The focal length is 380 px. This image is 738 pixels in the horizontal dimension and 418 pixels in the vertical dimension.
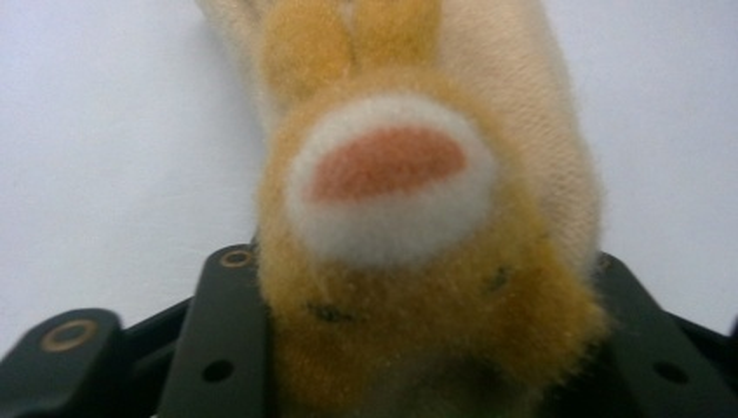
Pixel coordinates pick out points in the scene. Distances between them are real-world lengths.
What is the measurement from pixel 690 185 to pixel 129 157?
0.566 ft

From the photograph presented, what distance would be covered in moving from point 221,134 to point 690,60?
15.6 centimetres

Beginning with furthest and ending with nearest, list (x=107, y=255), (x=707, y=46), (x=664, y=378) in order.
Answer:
(x=707, y=46) > (x=107, y=255) > (x=664, y=378)

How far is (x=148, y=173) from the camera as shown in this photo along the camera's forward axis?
0.367ft

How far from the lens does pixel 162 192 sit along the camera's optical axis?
0.111 meters

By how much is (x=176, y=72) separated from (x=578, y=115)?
0.128 metres

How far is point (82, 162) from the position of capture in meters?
0.112

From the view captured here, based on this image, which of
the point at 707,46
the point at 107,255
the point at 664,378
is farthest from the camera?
the point at 707,46

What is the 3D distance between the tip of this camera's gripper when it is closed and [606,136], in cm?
7.2

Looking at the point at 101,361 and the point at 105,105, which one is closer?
the point at 101,361

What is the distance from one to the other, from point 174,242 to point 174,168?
0.074ft

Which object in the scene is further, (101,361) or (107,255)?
(107,255)

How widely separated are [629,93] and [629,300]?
84 mm

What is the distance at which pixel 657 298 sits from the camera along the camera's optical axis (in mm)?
109

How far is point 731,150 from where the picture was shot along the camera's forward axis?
0.120 meters

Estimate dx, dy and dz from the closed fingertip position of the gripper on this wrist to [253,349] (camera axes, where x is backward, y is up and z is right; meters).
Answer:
(0.052, -0.016, -0.029)

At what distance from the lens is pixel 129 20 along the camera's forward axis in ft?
0.401

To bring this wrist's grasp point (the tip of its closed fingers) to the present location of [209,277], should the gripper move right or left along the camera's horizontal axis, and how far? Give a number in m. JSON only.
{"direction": "left", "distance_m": 0.043}

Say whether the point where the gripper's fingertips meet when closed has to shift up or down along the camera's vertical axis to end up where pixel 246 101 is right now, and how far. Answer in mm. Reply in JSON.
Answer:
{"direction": "up", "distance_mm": 40}

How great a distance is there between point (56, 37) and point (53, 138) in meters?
0.035

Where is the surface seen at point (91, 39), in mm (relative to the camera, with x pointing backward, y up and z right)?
(-120, 55, -89)

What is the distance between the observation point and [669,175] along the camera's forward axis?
0.117 metres

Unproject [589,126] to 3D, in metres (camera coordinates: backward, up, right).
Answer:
(-0.119, 0.026, 0.070)

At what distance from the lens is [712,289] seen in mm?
111

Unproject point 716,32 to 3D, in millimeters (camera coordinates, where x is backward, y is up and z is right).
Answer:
(-128, 60, 119)

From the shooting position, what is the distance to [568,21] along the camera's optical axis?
126 millimetres

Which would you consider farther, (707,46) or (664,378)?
(707,46)
